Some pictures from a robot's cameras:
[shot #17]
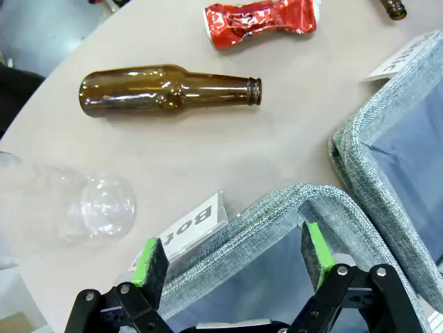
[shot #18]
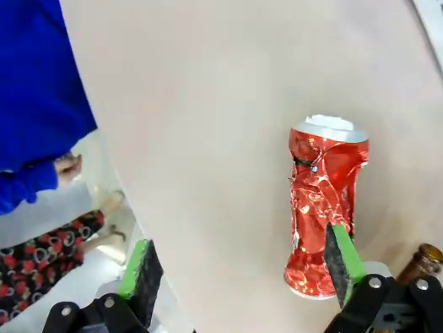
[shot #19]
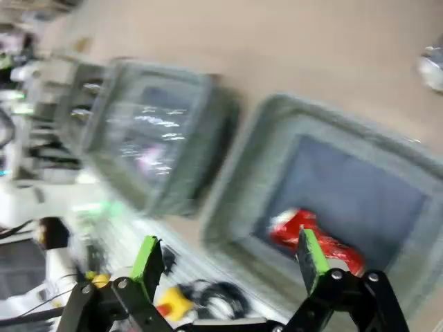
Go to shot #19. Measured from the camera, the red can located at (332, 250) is 26.9 cm away.
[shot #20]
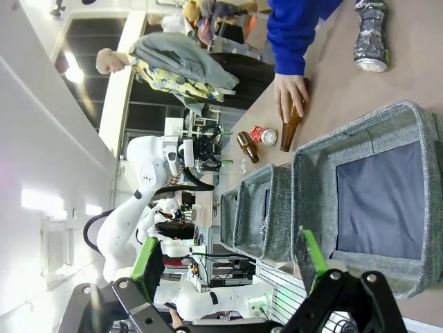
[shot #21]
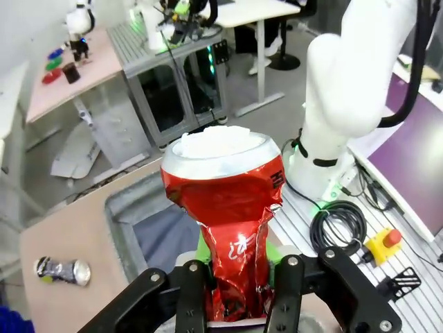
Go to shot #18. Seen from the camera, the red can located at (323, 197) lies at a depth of 19.1 cm.
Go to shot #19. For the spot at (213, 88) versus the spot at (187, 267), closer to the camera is the spot at (213, 88).
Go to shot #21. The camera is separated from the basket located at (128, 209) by 50.2 cm.
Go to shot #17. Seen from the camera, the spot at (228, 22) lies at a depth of 22.2 cm.
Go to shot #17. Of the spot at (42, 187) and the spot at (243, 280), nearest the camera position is the spot at (243, 280).
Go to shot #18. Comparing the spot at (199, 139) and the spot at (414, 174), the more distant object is the spot at (199, 139).
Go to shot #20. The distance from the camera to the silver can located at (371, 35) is 30.8 cm.
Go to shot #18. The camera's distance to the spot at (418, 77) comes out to 18.4 cm.
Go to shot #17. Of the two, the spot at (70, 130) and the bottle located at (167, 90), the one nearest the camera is the bottle located at (167, 90).
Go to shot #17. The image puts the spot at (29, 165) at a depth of 30.1 cm.
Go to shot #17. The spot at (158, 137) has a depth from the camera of 26.9 cm.
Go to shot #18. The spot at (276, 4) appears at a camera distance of 21.0 cm.
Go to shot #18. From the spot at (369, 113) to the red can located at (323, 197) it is 7.4 cm.
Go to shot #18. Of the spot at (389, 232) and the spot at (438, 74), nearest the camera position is the spot at (438, 74).
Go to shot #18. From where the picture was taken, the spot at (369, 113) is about 20.5 cm away.
